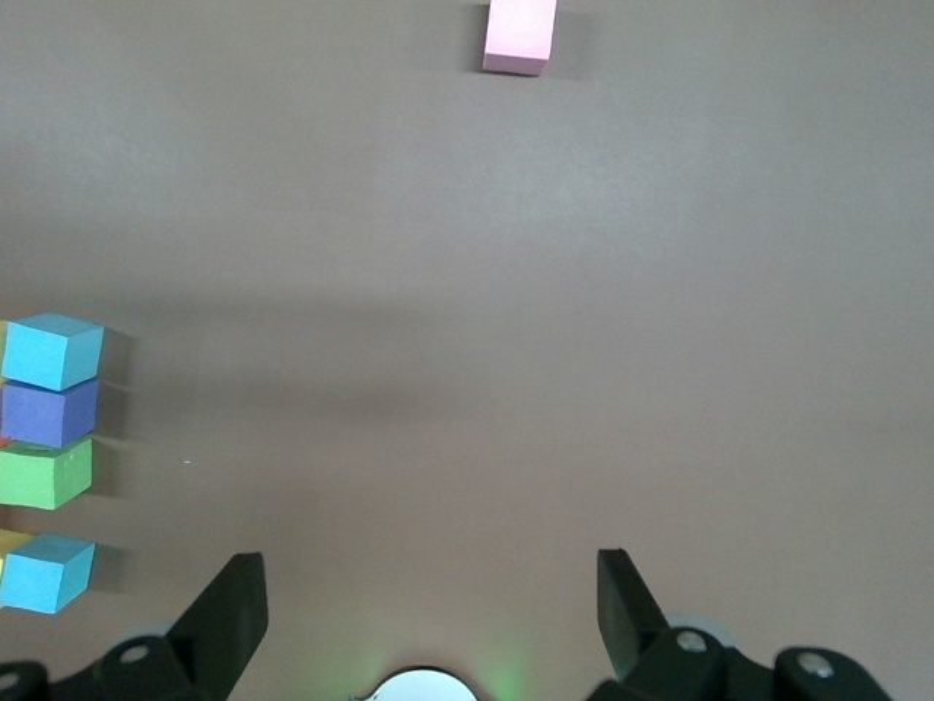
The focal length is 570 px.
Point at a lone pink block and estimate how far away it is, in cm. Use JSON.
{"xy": [518, 35], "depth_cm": 50.5}
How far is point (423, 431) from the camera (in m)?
0.65
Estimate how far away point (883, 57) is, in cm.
56.4
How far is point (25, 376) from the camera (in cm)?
56.6
